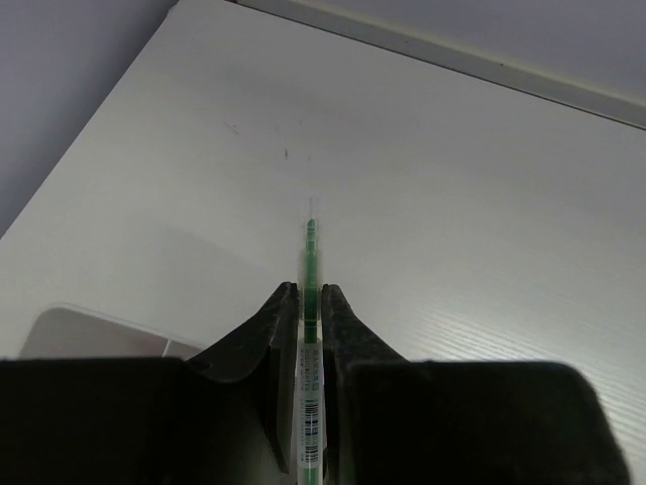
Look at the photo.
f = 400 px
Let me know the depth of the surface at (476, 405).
About 3.1 centimetres from the camera.
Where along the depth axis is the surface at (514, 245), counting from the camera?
29.0 centimetres or so.
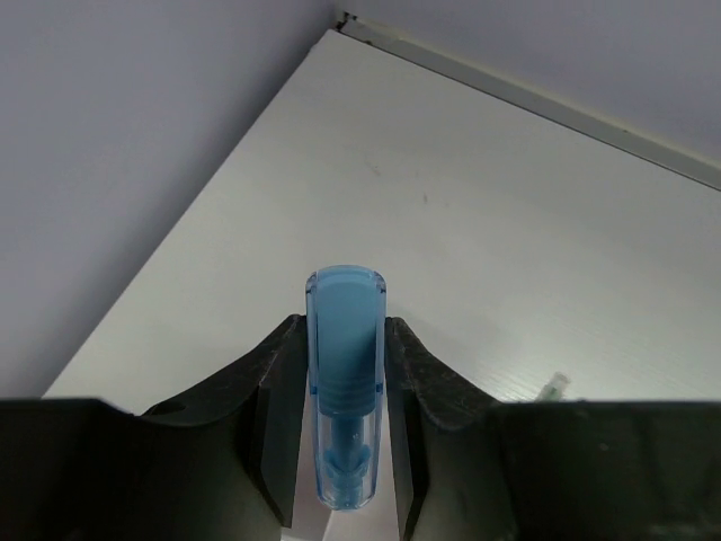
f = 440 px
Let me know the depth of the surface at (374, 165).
About 39.9 centimetres from the camera.
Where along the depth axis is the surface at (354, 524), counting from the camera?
29.9 centimetres or so.
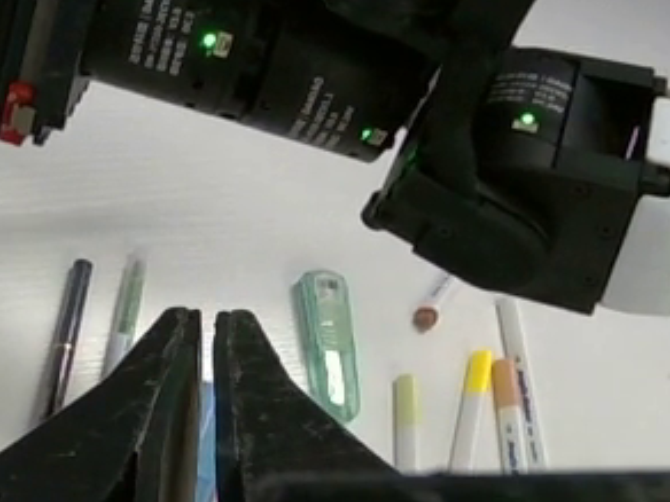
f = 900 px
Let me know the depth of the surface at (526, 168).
About 27.3 centimetres from the camera.
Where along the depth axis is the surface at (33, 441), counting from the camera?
8.7 centimetres or so.
